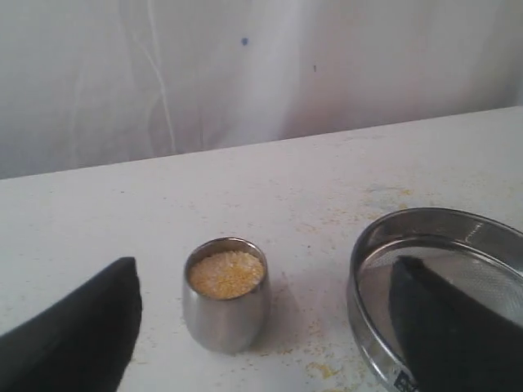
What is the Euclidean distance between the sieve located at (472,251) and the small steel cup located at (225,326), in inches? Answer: 10.7
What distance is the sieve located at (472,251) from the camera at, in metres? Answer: 0.419
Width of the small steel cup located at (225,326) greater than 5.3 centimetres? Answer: yep
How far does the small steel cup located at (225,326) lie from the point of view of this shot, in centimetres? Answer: 30.7
